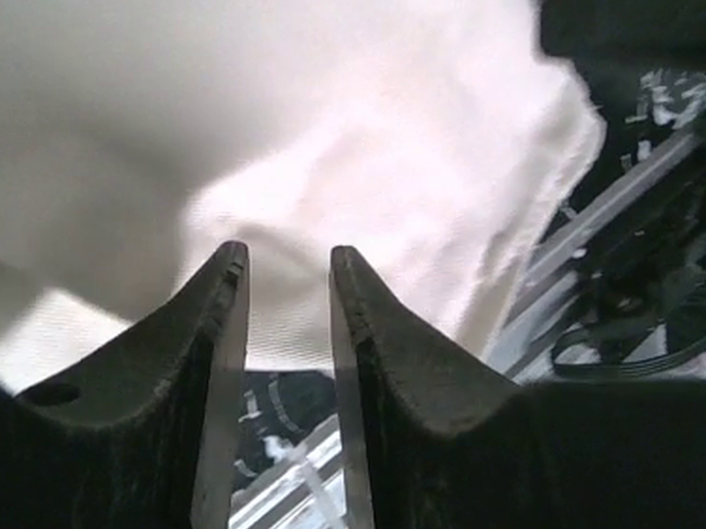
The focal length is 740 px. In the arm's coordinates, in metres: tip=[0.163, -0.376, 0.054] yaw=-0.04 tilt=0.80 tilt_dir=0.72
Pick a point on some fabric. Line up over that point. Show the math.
Fabric: at (254, 29)
Where the gripper would land: (189, 196)
Error right in the picture ≈ 0.018 m
Error up in the picture ≈ 0.040 m
Picture right, in the arm's axes = (cos(yaw), sin(yaw)) = (cos(-0.04), sin(-0.04)) = (0.999, -0.040)
Picture up, in the arm's axes = (-sin(yaw), cos(yaw)) = (0.040, 0.999)
Move = error right × picture right + error up × picture up = 0.018 × (0.999, -0.040) + 0.040 × (0.040, 0.999) = (0.020, 0.039) m
Target = tip + move = (0.163, -0.376) + (0.020, 0.039) = (0.183, -0.337) m
Length of the move = √(0.020² + 0.039²) = 0.044 m
Lined up before moving (within 0.02 m)? 0.044 ≥ 0.02, so no
